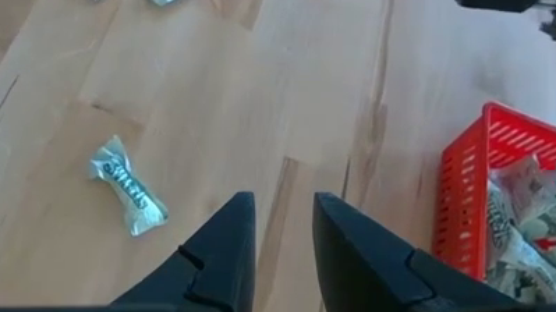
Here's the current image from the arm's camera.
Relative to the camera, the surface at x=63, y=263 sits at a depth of 23.0 cm.
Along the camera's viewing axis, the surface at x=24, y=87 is 24.7 cm out.
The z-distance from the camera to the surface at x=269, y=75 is 30.4 cm.
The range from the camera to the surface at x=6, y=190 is 23.0 cm.
